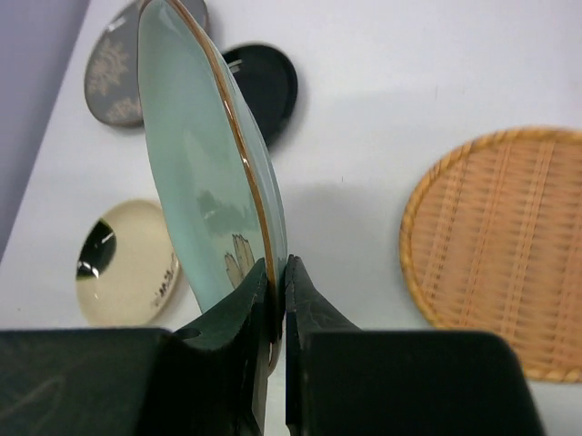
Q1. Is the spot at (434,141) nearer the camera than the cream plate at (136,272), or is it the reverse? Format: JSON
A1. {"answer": "spot at (434,141)"}

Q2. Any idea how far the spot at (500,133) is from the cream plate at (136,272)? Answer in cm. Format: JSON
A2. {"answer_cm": 37.2}

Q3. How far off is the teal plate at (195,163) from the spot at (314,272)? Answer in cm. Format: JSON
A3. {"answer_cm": 15.3}

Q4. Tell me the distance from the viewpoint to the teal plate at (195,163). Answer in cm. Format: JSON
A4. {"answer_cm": 21.4}

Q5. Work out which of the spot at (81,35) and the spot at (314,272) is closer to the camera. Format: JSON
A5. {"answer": "spot at (314,272)"}

